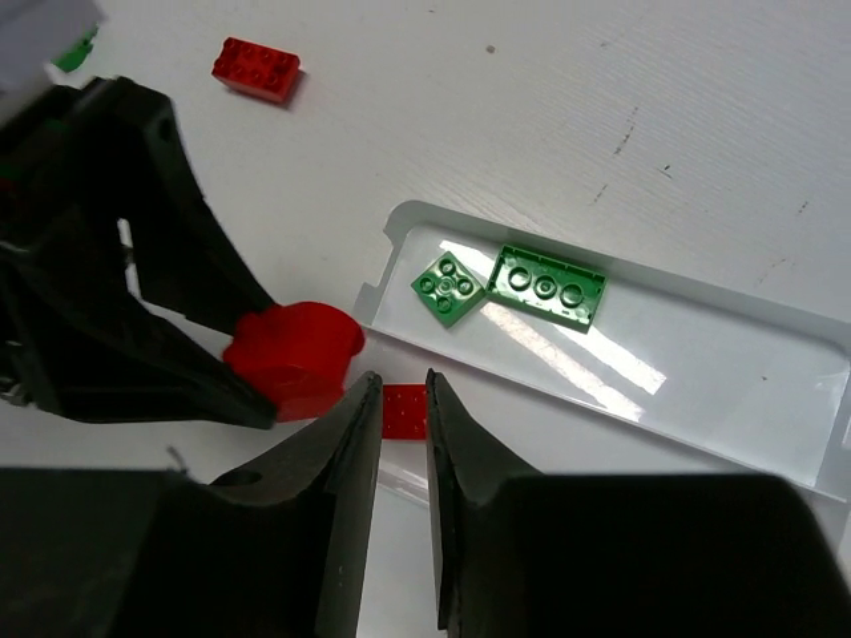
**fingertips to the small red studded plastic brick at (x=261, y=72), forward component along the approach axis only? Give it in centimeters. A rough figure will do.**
29 centimeters

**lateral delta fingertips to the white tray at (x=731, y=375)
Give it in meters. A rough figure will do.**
0.17 meters to the right

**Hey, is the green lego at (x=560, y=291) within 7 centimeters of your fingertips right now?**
nope

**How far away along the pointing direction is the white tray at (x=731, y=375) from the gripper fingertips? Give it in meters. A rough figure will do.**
0.08 meters

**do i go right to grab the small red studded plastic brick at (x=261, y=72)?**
nope

